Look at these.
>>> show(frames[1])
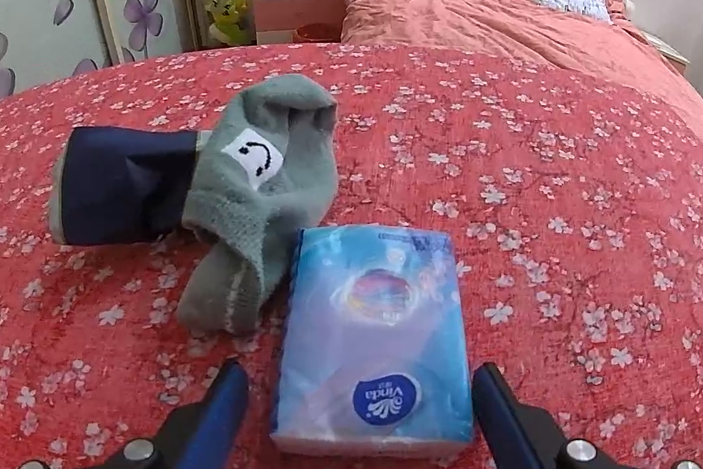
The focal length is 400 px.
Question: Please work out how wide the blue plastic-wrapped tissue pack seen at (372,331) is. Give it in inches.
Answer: 2.0

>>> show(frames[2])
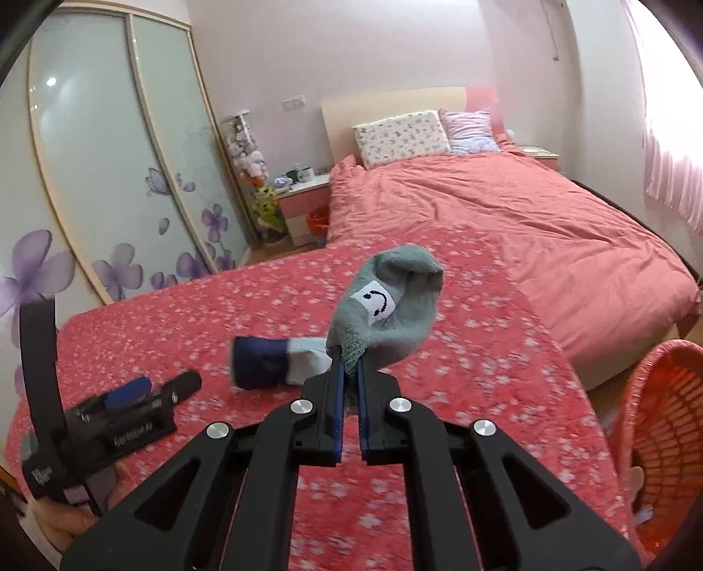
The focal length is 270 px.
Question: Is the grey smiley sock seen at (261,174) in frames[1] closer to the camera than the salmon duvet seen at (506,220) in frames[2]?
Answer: yes

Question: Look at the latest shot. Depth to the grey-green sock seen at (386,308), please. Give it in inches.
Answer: 5.4

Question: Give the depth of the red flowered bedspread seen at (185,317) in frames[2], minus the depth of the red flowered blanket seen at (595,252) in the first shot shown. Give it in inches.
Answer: 8.3

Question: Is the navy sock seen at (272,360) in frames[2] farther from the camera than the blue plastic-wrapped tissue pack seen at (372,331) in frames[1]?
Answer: yes

